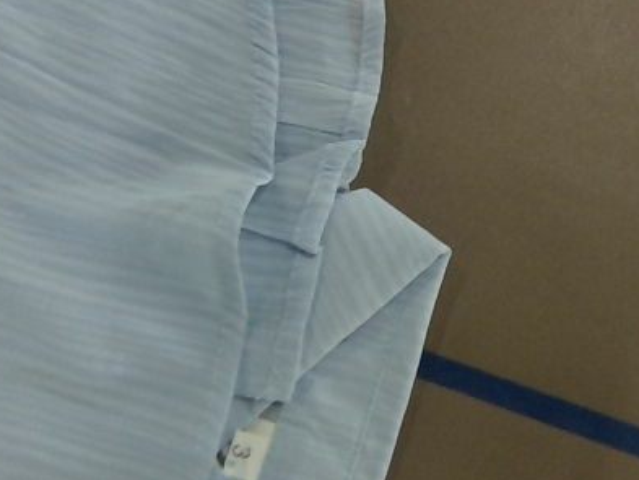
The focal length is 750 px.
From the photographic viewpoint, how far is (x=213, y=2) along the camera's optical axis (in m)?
0.28

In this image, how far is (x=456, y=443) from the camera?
0.26m

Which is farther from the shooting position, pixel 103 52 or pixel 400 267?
pixel 103 52

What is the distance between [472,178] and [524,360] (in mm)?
67

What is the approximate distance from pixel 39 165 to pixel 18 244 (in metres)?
0.03

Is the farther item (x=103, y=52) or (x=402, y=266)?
(x=103, y=52)

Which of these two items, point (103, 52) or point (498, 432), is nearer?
point (498, 432)

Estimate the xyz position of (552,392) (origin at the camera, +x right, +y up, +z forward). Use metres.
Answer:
(0.081, -0.053, 0.257)

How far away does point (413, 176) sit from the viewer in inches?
10.45

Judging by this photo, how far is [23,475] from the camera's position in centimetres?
25.9

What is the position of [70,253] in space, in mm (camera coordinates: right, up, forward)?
(-84, -4, 267)

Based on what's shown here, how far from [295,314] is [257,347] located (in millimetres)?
17

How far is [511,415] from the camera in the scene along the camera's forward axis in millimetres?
256

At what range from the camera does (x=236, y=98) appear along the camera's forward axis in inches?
10.73

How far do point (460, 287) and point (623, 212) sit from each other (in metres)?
0.07

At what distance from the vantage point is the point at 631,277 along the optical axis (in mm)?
261

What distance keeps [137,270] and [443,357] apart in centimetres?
10.9

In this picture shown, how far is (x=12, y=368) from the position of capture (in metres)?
0.26

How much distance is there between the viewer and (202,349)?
26.1 centimetres

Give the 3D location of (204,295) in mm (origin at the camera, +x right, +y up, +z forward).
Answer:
(-39, -19, 262)

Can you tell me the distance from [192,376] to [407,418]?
0.242 feet
